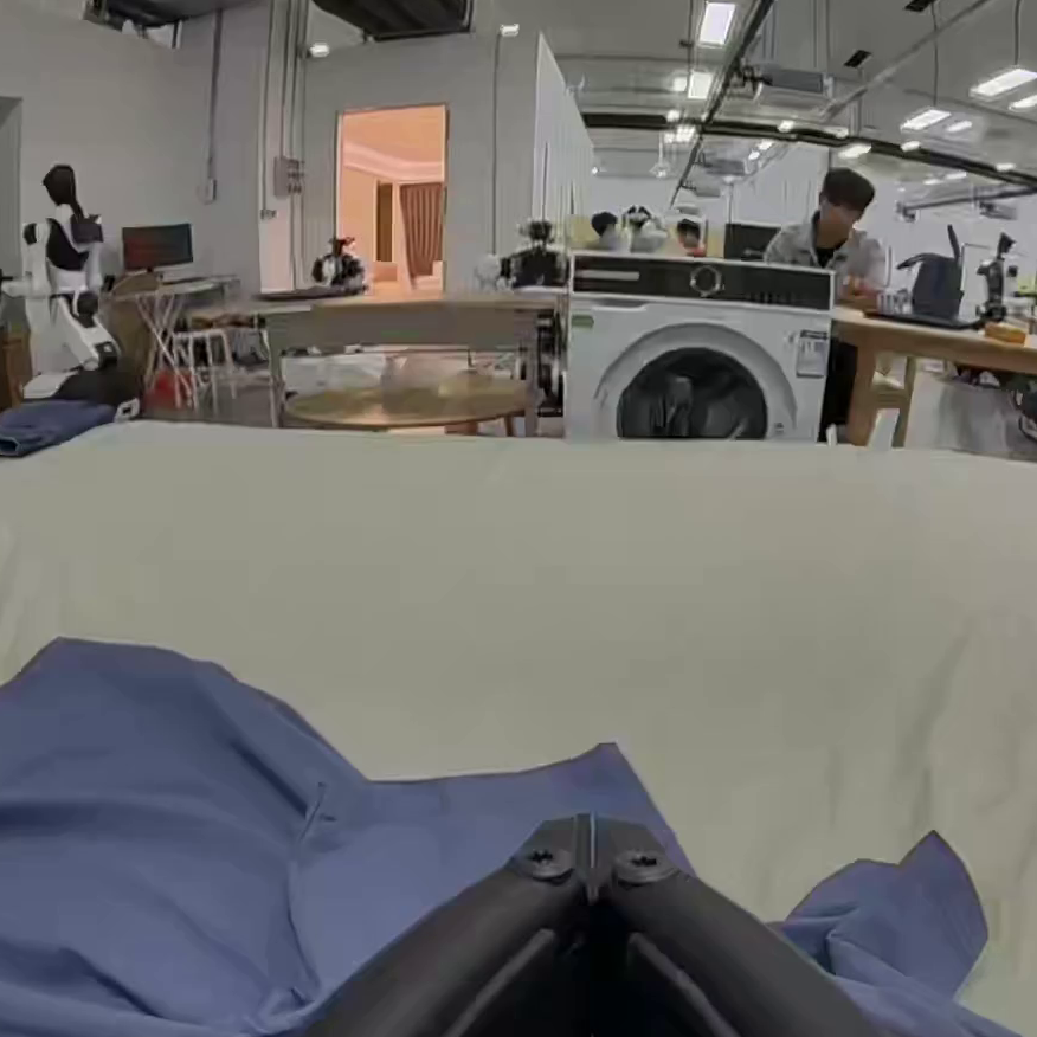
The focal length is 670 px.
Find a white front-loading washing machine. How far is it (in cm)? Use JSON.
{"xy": [680, 347], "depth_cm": 143.4}
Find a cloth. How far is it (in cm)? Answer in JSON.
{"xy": [25, 429], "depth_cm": 82.5}
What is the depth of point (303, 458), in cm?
85.9
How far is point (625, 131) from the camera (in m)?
7.172
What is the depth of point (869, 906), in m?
0.260
